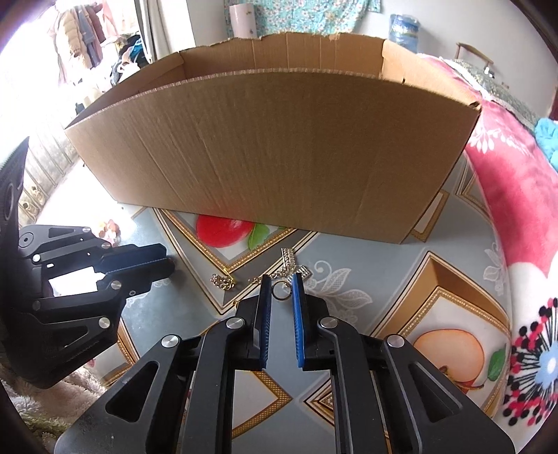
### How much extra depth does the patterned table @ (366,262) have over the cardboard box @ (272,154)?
With the cardboard box @ (272,154) set to zero depth, the patterned table @ (366,262) sits at 4.0 centimeters.

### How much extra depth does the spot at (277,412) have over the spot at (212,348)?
With the spot at (212,348) set to zero depth, the spot at (277,412) sits at 2.7 centimeters.

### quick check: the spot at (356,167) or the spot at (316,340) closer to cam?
Of the two, the spot at (356,167) and the spot at (316,340), the one nearest the camera is the spot at (316,340).

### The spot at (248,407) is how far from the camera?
From the lens, the spot at (248,407) is about 9.2 centimeters away.

